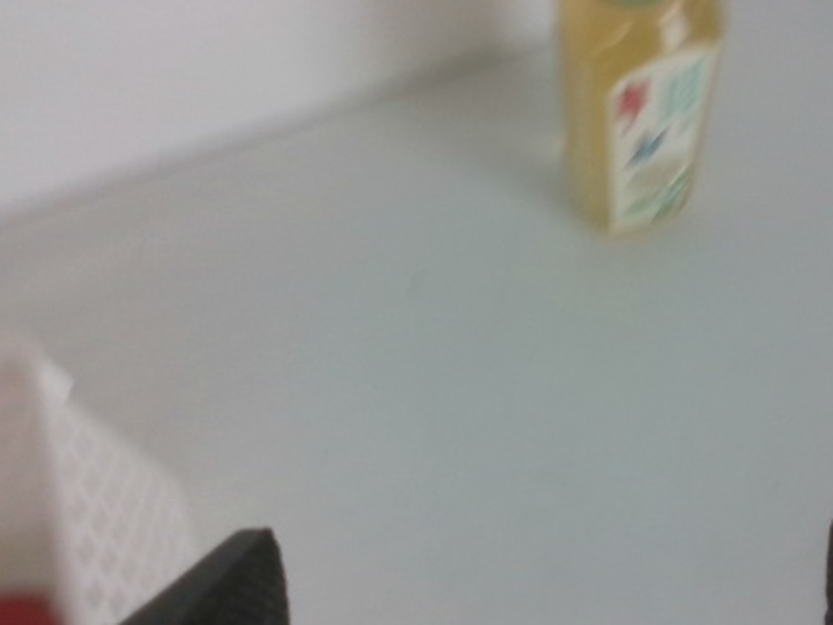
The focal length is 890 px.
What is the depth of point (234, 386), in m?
0.453
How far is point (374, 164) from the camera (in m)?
0.499
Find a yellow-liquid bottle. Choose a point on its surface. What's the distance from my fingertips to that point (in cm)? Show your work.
Where the fingertips would meet: pixel (575, 572), depth: about 11.9 cm
Yellow-liquid bottle: pixel (641, 46), depth: about 35.4 cm
Forward = object depth - fingertip depth = 35.4 - 11.9 = 23.5 cm
Right of the fingertips: about 3.3 cm
Down from the fingertips: about -15.3 cm
Straight-line distance = sqrt(forward^2 + right^2 + down^2) = sqrt(23.5^2 + 3.3^2 + (-15.3)^2) = 28.2 cm
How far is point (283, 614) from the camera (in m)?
0.115
